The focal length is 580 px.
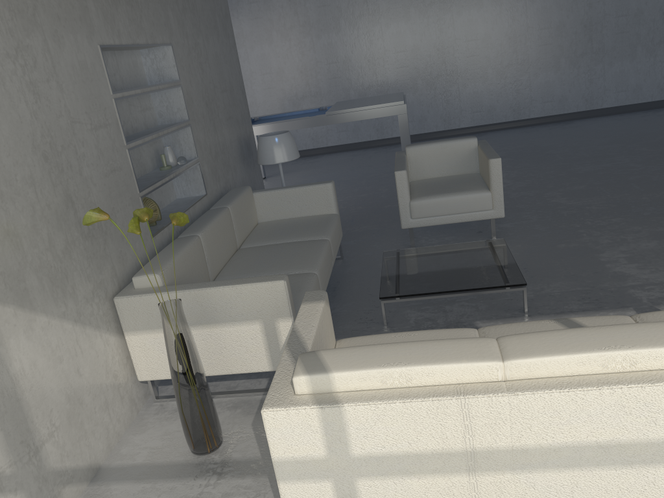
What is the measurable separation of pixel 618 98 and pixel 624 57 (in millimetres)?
549

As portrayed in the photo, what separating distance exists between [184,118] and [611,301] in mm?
2793

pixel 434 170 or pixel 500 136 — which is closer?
pixel 434 170

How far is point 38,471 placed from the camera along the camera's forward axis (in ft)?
6.67

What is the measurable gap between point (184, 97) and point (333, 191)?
1.20 m

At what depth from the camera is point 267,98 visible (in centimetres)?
871

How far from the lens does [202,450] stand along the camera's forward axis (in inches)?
92.4

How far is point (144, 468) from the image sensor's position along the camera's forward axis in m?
2.35

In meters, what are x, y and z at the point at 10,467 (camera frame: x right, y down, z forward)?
(-1.07, 0.72, 1.91)

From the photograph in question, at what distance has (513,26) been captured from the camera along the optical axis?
798cm

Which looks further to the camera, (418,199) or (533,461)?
(418,199)

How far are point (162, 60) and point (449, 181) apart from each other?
226 centimetres

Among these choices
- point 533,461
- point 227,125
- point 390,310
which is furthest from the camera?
point 227,125

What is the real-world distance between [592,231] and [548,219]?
1.43ft

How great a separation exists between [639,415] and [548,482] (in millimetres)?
297

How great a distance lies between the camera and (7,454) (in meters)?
1.90

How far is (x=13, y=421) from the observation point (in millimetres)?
1944

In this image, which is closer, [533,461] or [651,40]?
[533,461]

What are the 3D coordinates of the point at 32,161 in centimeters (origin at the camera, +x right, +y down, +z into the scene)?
(-114, -33, 219)

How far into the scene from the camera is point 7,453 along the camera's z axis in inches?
74.8

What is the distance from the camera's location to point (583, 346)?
149 centimetres

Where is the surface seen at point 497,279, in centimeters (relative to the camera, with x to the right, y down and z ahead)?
(89, 17, 308)

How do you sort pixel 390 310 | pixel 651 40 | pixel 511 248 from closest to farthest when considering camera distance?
pixel 390 310 → pixel 511 248 → pixel 651 40
